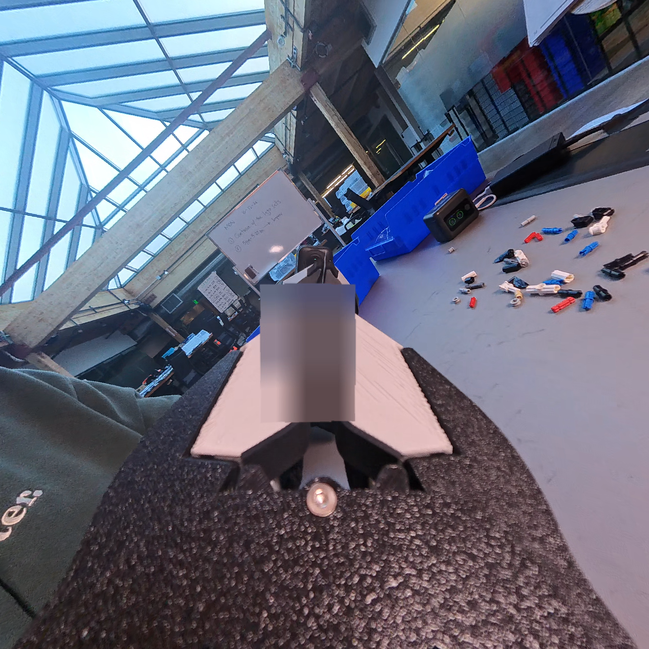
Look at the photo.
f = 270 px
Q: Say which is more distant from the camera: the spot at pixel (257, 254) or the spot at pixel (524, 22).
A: spot at pixel (524, 22)
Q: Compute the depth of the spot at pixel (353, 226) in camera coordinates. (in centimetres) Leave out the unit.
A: 257.5
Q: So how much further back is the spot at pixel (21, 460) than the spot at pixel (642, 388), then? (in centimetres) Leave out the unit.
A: 9.6
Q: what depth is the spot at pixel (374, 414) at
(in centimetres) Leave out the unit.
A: 7.3
